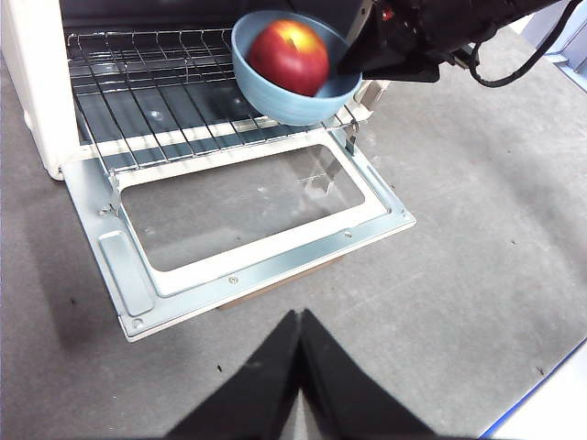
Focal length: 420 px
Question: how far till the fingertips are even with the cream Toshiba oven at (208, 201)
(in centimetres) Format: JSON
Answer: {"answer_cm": 29.6}

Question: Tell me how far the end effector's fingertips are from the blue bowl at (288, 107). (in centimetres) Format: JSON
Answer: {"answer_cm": 26.5}

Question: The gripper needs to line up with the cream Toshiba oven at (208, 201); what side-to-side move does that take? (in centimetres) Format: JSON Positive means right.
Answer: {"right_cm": -9.4}

